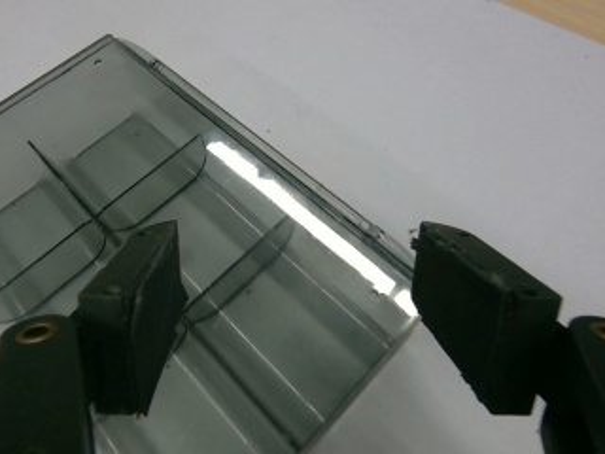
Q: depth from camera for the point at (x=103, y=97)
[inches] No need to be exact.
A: It's about 9 in away.
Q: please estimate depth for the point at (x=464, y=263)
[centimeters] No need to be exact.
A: Its depth is about 8 cm.
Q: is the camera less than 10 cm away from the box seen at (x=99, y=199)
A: no
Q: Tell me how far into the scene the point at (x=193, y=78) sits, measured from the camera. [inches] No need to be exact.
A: Depth: 9 in.
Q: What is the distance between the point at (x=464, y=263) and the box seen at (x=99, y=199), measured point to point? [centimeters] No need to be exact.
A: Best guess: 18 cm.
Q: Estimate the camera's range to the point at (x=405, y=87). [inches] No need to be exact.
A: The depth is 9 in.
